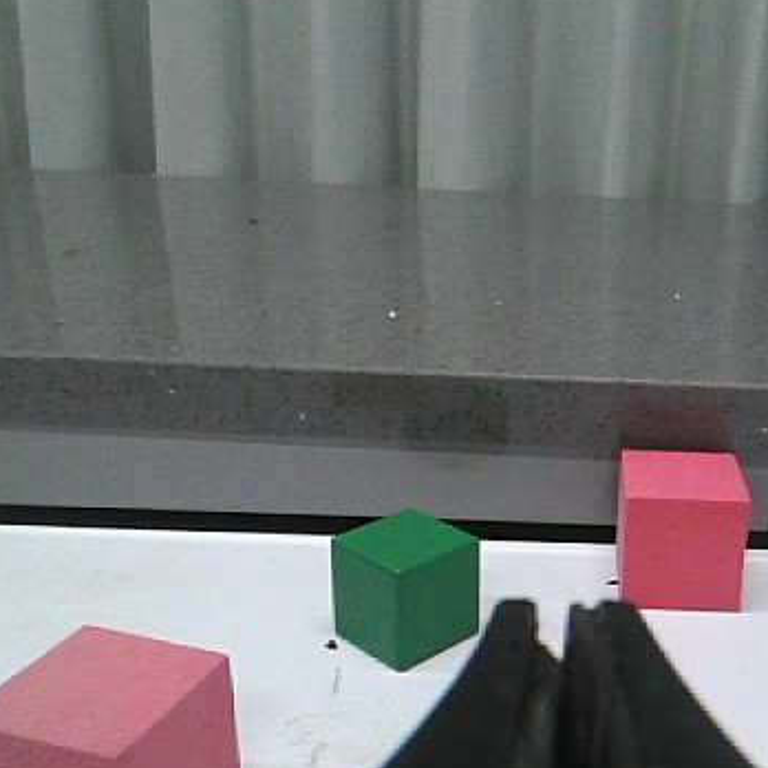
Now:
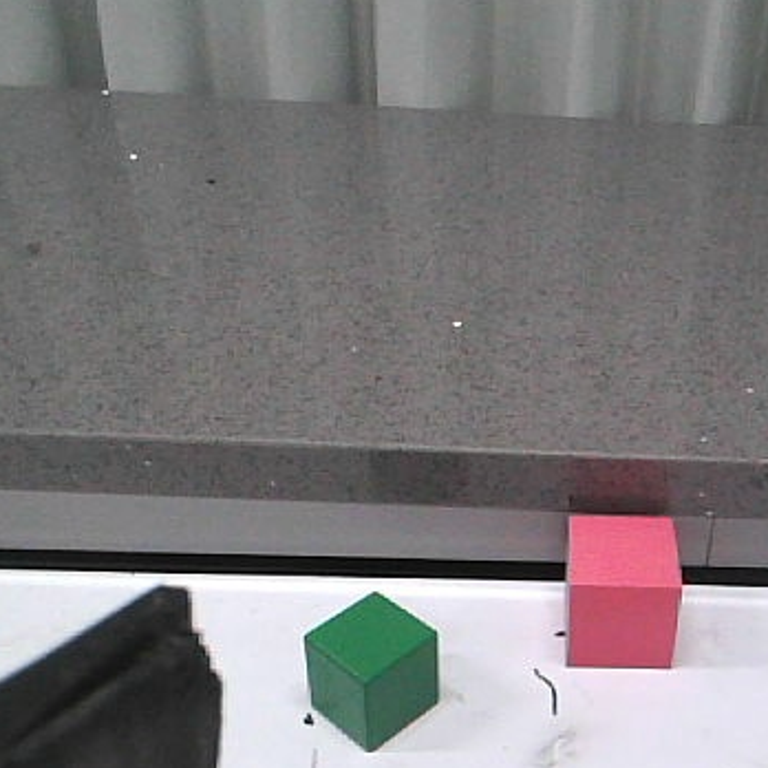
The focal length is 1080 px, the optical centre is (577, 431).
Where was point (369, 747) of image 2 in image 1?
[399, 667]
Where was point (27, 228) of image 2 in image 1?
[67, 241]
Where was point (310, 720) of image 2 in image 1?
[333, 645]
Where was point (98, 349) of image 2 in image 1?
[128, 309]
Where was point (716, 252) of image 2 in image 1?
[761, 269]
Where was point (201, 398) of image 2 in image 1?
[232, 339]
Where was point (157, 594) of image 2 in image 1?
on the gripper
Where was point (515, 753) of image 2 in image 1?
hidden
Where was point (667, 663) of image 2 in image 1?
[735, 605]
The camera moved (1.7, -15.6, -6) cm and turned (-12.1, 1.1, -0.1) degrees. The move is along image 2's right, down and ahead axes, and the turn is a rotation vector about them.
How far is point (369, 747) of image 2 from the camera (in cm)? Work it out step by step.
In image 1: (399, 667)
Lens distortion: small
Corrected for the turn = (399, 667) rotated by (12.1, -1.1, 0.1) degrees = (382, 435)
Parallax in y = 435 - 747 = -312 px
Pixels from centre = 435 - 431 = 4 px
Depth = (focal length * move down - pixels from centre * move ahead) / parallax = (1080 * (-15.6) - 4 * (-6)) / (-312) = (-16848 - (-24)) / (-312) = -16824 / (-312) = 53.9 cm
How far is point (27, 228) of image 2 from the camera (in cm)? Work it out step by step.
In image 1: (67, 241)
Lens distortion: small
Corrected for the turn = (67, 241) rotated by (12.1, -1.1, 0.1) degrees = (9, -11)
Parallax in y = -11 - 228 = -239 px
Pixels from centre = -11 - 431 = -442 px
Depth = (focal length * move down - pixels from centre * move ahead) / parallax = (1080 * (-15.6) - (-442) * (-6)) / (-239) = (-16848 - 2652) / (-239) = -19500 / (-239) = 81.6 cm
